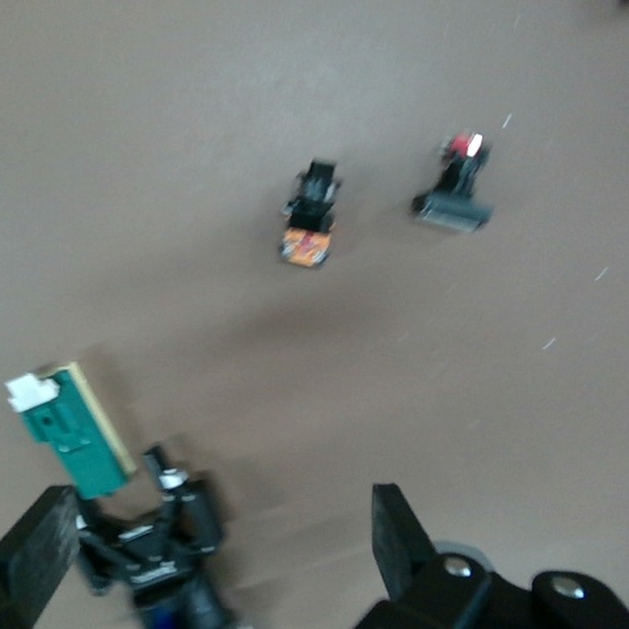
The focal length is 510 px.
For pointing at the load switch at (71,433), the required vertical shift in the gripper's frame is down.
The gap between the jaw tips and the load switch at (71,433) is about 314 mm.
